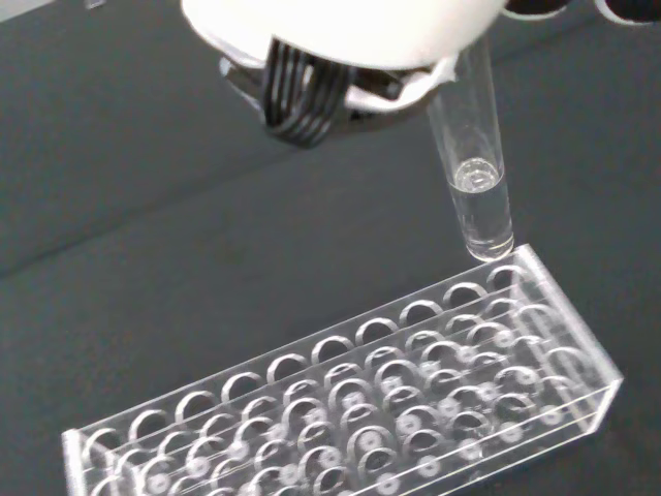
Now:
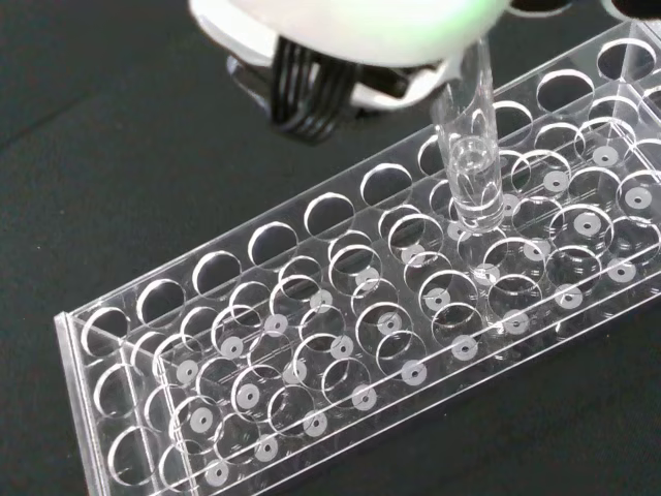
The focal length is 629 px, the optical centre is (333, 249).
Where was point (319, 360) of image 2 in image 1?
[271, 483]
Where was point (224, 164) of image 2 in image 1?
[211, 307]
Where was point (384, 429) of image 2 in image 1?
out of view
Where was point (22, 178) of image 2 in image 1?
[38, 299]
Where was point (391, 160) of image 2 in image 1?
[340, 333]
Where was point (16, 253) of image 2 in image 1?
[24, 365]
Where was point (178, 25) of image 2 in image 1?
[186, 186]
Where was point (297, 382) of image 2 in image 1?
out of view
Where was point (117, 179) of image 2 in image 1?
[119, 309]
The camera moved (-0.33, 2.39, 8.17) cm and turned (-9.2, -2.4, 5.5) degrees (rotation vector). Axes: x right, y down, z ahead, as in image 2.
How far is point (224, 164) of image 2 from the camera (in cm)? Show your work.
Match in image 1: (211, 307)
Lens distortion: small
Without the rotation = (211, 307) rotated by (9.2, 2.4, -5.5) degrees = (240, 216)
Shift in y = 216 - 164 = 52 px
Pixels from centre = 216 - 249 = -33 px
Depth = (focal length · move down - pixels from centre · move ahead) / shift = (629 · 2.39 - (-33) · 8.17) / 52 = (1503.31 - (-269.61)) / 52 = 1772.92 / 52 = 34.1 cm
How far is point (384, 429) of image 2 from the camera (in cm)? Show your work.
Match in image 1: out of view, so can't triangulate
Depth by eye ≈ 26.9 cm
